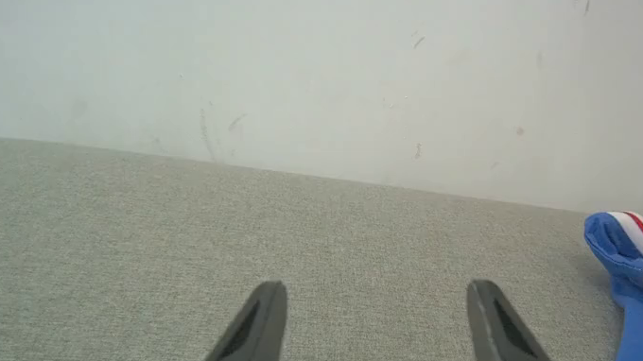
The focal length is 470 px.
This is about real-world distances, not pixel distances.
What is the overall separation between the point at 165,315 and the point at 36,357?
59mm

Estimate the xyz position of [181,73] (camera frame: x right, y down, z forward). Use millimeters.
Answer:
(-156, -119, 569)

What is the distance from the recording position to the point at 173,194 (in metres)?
0.39

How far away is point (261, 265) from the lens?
0.30 metres

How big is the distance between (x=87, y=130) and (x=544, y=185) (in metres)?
0.58

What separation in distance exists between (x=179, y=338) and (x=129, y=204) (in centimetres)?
14.9

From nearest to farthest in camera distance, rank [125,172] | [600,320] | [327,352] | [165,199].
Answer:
[327,352]
[600,320]
[165,199]
[125,172]

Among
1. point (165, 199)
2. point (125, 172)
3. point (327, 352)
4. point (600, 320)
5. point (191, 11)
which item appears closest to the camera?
point (327, 352)

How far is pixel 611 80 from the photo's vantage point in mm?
535

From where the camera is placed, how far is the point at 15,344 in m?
0.23

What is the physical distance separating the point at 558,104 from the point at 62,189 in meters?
0.52

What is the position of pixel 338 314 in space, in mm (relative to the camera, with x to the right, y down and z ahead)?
(9, 77, 266)

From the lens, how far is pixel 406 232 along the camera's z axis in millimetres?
362

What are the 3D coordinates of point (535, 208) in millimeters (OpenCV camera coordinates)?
(214, 27, 446)

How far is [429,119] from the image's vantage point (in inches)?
22.60

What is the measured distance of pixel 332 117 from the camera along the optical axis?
0.58 metres

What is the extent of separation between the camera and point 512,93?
55.2cm

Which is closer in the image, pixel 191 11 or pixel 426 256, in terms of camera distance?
pixel 426 256

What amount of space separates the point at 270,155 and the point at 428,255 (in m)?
0.32

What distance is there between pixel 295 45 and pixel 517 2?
9.81 inches

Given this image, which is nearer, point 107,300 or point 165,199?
point 107,300

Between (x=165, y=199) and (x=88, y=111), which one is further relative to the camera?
(x=88, y=111)

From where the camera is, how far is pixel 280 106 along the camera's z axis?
579 mm
